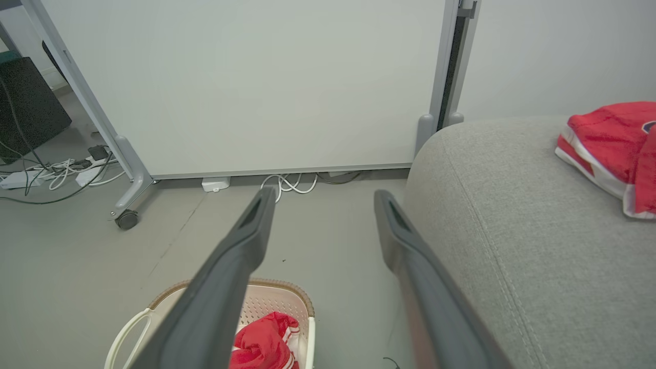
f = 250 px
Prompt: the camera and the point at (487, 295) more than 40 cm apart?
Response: No.

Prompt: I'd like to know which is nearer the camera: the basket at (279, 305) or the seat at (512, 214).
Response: The seat.

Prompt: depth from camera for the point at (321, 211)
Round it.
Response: 78 cm.

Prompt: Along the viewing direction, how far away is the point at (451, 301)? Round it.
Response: 6 cm.

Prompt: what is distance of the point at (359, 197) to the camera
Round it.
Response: 81 cm.

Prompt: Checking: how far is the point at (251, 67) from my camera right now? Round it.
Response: 64 cm.

